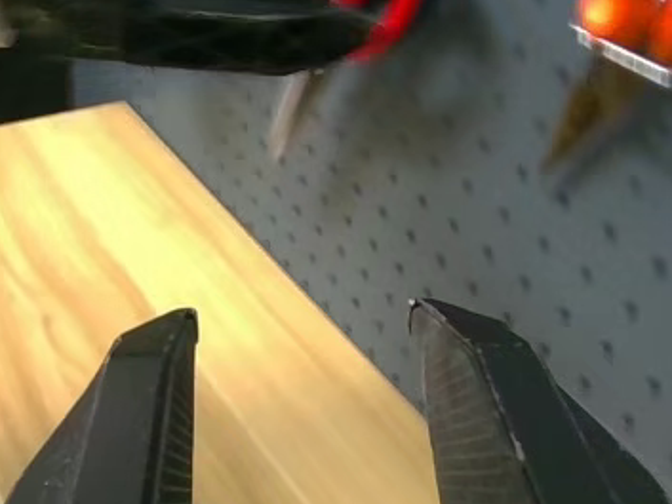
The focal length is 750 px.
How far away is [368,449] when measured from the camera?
1.426 ft

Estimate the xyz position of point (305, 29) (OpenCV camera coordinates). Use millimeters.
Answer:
(-10, -69, 234)

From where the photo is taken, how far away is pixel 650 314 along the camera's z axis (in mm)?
305

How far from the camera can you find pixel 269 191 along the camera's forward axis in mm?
514

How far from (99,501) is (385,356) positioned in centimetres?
39.7

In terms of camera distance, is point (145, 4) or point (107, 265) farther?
point (107, 265)

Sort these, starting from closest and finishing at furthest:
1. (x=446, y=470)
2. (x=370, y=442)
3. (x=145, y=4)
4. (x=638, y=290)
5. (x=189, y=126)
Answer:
(x=446, y=470) < (x=145, y=4) < (x=638, y=290) < (x=370, y=442) < (x=189, y=126)

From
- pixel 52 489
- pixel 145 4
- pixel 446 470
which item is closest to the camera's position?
pixel 52 489

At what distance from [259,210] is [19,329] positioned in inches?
7.18

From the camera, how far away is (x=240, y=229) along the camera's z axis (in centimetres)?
56.4

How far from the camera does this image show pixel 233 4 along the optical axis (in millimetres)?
228

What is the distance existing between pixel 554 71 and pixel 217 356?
0.266m

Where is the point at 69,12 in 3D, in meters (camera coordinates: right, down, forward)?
(-0.080, -0.072, 0.218)

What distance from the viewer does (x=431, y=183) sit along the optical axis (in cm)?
38.0

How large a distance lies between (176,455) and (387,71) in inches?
12.92

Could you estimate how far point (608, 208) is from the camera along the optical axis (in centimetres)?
30.5

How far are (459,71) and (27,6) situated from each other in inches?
7.64

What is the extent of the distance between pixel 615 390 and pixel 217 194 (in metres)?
0.343

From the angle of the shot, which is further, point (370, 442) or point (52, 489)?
point (370, 442)

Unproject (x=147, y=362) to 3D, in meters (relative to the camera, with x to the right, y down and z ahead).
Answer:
(-0.021, 0.012, 0.080)

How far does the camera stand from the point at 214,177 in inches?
22.80

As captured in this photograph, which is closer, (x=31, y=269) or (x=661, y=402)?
(x=661, y=402)

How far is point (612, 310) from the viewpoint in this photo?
1.048 feet
